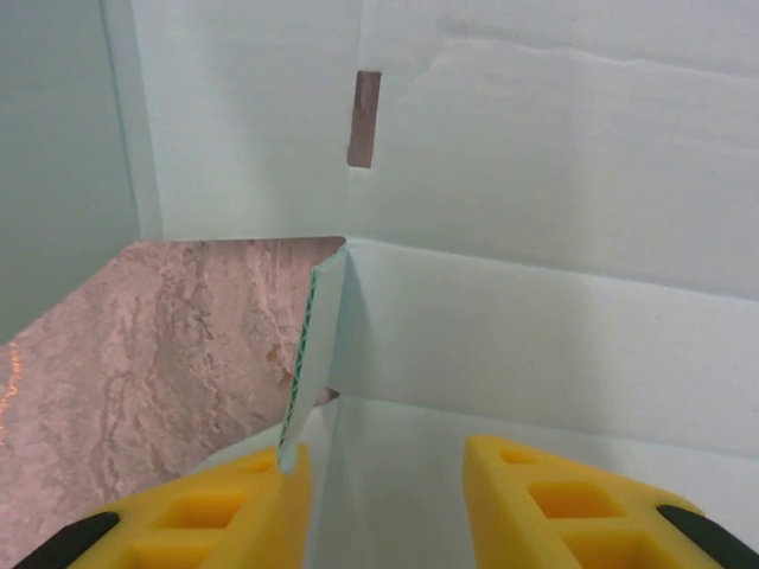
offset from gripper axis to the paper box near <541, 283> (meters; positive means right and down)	[0.036, -0.027]
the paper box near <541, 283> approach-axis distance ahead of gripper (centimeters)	2.6
